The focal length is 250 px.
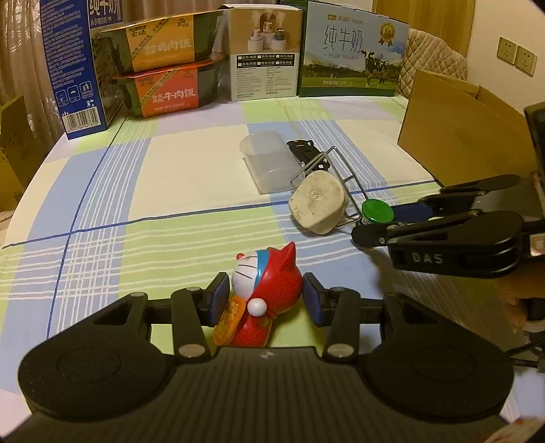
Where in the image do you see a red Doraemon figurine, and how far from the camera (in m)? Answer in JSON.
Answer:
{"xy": [264, 300], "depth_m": 0.132}

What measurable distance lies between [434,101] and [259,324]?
1.083ft

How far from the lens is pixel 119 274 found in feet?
0.609

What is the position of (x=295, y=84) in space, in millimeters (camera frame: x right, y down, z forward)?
(55, -254, 444)

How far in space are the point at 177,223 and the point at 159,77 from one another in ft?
0.847

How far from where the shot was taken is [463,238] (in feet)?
0.337

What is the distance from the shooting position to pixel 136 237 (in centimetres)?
21.4

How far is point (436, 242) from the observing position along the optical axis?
115 millimetres

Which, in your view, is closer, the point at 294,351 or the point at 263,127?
the point at 294,351

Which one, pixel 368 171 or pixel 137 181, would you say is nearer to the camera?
pixel 137 181

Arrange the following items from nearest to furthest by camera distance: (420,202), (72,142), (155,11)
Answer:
(420,202)
(72,142)
(155,11)

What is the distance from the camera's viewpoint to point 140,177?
0.276 m

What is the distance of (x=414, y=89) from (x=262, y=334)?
1.165 feet

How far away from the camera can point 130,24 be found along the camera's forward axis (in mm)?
267

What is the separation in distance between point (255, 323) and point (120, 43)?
40.4 cm

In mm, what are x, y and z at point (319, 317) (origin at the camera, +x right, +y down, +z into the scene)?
(23, 45, 104)

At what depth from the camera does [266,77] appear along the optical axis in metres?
0.419

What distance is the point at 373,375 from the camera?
4.8cm
